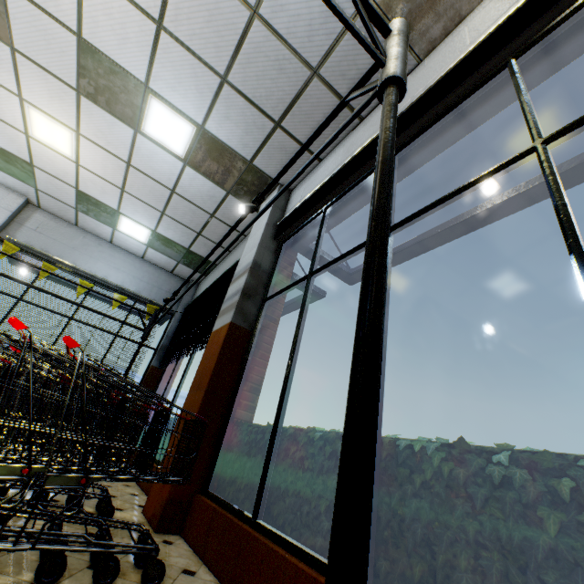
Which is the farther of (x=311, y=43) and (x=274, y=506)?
(x=311, y=43)

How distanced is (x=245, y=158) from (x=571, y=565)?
5.37 meters

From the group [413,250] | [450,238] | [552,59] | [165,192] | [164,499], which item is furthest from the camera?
[165,192]

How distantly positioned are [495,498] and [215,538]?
2.16 metres

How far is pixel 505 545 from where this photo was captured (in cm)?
115

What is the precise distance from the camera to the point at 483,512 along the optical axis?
1.25 meters

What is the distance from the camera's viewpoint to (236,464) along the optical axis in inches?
118

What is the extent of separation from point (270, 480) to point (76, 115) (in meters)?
6.27

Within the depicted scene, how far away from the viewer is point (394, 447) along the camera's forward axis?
5.57 ft

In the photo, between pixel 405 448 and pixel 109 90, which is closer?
pixel 405 448

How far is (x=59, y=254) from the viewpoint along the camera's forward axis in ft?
24.7

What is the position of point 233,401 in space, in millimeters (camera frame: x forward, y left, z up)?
(3506, 707, -1309)

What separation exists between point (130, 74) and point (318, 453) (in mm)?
5374

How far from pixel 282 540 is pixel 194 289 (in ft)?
26.0

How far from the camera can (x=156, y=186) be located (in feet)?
19.6

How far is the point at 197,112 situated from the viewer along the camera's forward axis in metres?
4.45

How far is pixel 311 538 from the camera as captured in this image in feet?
6.21

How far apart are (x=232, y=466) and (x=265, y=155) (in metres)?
4.45

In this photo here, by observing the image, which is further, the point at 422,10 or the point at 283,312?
the point at 283,312

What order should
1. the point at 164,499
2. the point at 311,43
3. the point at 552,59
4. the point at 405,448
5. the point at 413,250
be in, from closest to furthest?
the point at 405,448, the point at 552,59, the point at 164,499, the point at 311,43, the point at 413,250

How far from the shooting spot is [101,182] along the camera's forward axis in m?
6.25

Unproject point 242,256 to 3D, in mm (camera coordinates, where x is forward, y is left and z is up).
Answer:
(5031, 857, 605)

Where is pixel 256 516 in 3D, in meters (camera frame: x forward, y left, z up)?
(2.25, 0.27, -1.73)
